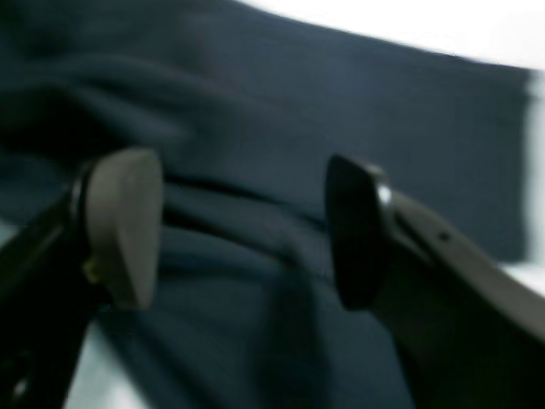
Estimate how far from the lens pixel (236, 216) is.
=> 154 millimeters.
Tell me: pixel (343, 58) or pixel (168, 369), which is nearer the camera?
=> Pixel (168, 369).
What's the straight distance from pixel (125, 381) over to pixel (168, 369)?
=> 22 millimeters.
distance from camera to pixel (537, 127)?
=> 199 millimeters.
